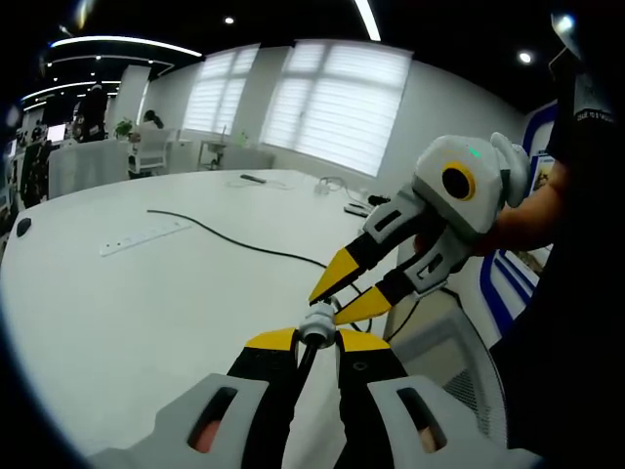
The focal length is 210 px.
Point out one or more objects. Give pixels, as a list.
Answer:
- small white plastic cable gland (314, 323)

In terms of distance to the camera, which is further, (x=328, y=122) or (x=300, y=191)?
(x=328, y=122)

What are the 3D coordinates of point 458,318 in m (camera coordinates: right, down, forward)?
(0.214, 0.123, 0.238)

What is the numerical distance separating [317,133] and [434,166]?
2.66 meters

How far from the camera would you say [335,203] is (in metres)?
1.27

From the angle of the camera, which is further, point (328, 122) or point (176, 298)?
point (328, 122)

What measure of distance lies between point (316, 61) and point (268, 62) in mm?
933

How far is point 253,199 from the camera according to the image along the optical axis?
89.6 cm

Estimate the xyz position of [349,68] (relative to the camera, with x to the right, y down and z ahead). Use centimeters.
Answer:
(43.3, -219.3, 202.5)

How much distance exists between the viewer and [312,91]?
232.2cm

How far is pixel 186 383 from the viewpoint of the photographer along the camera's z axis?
0.18 metres

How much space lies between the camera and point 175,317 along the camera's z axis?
0.27 metres

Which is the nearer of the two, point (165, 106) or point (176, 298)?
point (176, 298)

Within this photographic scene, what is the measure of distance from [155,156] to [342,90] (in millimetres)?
2695

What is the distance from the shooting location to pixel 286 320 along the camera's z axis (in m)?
0.35

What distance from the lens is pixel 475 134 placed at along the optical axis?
1.57 meters

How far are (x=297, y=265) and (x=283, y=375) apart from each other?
463mm

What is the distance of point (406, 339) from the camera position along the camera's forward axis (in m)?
0.30
